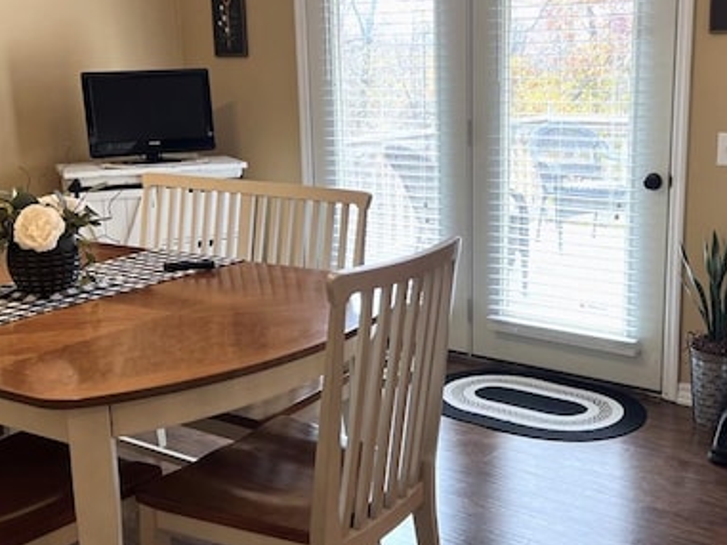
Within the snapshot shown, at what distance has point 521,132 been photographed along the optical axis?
3.71 meters

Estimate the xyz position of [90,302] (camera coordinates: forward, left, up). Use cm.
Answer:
(220, 63, -7)

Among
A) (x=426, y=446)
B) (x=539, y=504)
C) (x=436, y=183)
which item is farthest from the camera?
(x=436, y=183)

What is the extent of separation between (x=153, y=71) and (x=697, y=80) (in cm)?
248

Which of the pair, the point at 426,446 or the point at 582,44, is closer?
the point at 426,446

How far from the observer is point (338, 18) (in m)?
4.23

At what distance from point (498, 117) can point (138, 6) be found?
6.81 feet

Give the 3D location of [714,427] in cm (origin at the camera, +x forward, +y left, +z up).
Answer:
(317, -126, -56)

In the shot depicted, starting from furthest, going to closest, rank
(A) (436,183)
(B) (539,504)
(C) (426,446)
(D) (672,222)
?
1. (A) (436,183)
2. (D) (672,222)
3. (B) (539,504)
4. (C) (426,446)

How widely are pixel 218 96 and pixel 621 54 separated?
2264 mm

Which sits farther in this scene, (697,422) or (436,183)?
(436,183)

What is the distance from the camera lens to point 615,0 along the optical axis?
3.36m

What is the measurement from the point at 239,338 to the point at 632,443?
5.96ft

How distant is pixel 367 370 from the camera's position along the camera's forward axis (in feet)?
5.55

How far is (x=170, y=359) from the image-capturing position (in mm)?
1762

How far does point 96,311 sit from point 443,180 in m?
2.17

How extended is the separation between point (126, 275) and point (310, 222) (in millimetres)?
550

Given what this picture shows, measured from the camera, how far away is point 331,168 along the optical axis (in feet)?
14.6

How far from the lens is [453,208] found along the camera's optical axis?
4002mm

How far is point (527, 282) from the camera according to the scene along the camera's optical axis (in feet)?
12.5

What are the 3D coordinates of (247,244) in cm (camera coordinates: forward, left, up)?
(284, 35, 9)

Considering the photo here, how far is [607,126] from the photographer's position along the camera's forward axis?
3.47m

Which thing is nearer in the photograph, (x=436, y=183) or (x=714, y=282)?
(x=714, y=282)
